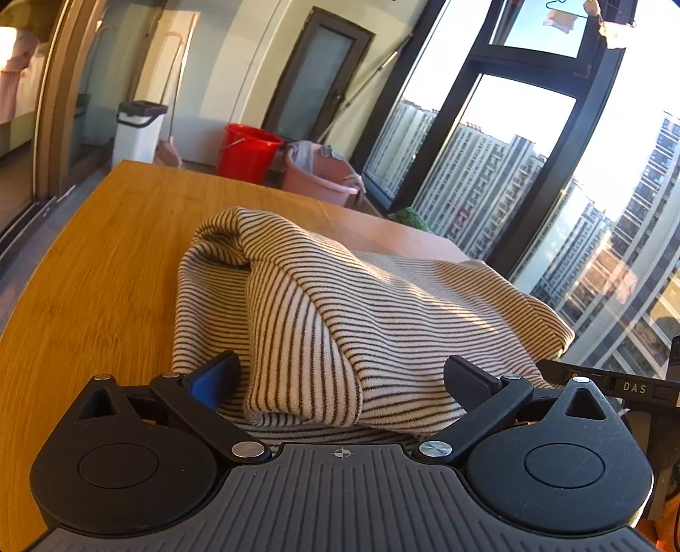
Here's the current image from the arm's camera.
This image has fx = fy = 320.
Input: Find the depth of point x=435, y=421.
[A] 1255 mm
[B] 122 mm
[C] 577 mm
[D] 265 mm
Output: B
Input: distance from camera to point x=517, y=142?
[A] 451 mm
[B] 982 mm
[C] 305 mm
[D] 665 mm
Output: B
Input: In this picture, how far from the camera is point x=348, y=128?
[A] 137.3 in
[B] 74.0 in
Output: B
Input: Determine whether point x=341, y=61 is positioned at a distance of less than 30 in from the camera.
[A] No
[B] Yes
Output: A
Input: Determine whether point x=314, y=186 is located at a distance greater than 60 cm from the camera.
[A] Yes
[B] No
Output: A
